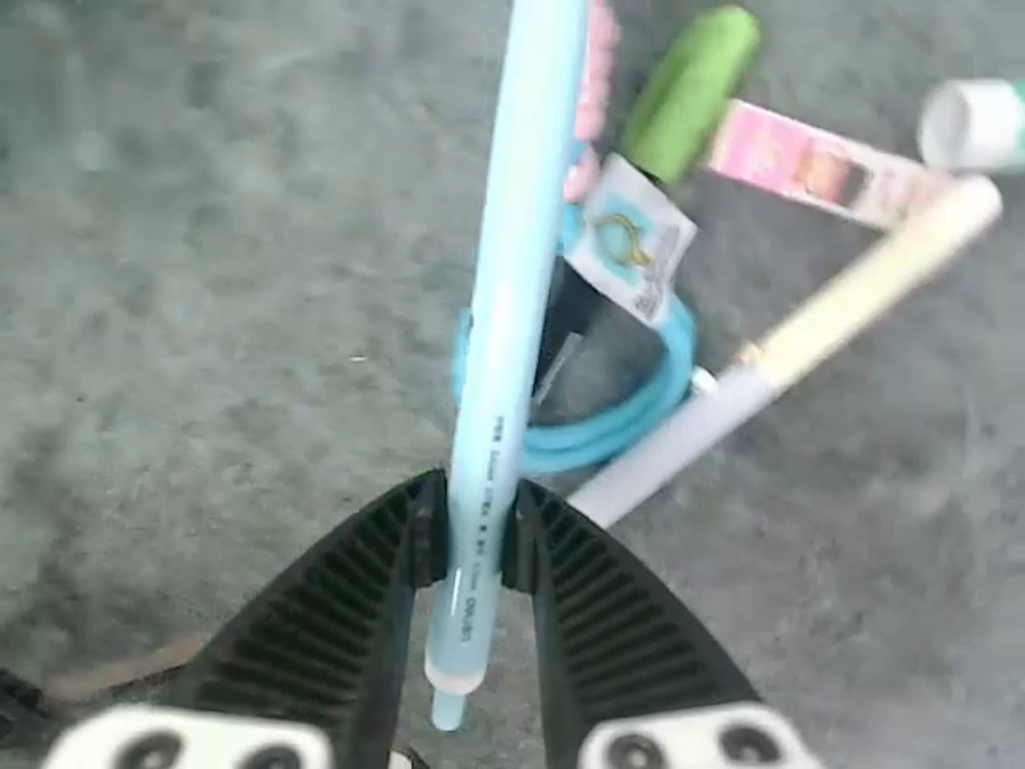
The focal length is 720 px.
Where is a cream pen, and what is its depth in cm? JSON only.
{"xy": [819, 330], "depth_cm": 17.1}
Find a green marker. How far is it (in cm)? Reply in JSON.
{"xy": [691, 82], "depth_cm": 16.4}
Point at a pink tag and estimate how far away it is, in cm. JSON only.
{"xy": [803, 161], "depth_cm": 16.7}
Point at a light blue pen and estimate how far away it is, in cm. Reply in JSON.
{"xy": [516, 305], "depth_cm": 11.6}
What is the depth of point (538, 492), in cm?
12.9
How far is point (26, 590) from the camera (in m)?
0.188
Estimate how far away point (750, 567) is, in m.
0.204
